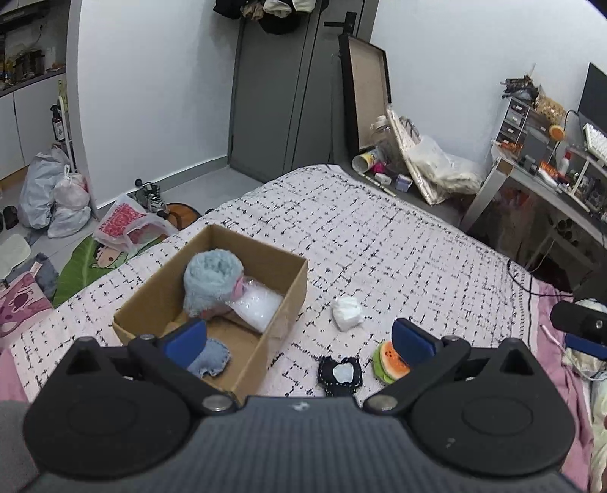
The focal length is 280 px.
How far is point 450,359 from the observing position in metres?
0.076

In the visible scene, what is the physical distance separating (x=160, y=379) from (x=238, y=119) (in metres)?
1.754

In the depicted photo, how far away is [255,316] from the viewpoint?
1.160 ft

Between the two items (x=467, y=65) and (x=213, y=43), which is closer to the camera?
(x=467, y=65)

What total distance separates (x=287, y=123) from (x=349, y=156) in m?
0.641

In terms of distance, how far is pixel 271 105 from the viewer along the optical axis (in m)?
1.382

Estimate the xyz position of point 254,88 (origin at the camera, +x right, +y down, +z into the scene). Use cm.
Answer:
(-25.5, -92.3, 138.0)

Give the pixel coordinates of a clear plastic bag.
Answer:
[258, 309]

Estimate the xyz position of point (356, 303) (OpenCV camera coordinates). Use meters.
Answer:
(0.081, 0.073, 0.393)

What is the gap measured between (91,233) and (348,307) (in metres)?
1.280

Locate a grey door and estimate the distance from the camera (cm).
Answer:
(281, 95), 131.4 cm

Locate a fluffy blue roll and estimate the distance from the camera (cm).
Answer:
(213, 281), 33.8 cm

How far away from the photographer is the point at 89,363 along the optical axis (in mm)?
70

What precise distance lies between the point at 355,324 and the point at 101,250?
113.3 cm

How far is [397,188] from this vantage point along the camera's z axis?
0.844m

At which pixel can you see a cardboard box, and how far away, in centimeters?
(292, 292), 31.9 centimeters

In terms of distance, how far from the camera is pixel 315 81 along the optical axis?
1.173 metres

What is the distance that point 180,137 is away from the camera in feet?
4.447

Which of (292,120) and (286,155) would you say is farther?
(286,155)

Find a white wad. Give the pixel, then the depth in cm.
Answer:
(347, 313), 38.2 cm

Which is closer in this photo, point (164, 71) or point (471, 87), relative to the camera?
point (471, 87)

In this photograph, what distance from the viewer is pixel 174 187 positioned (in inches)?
58.19

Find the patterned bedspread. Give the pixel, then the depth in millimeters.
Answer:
(398,243), 571 millimeters
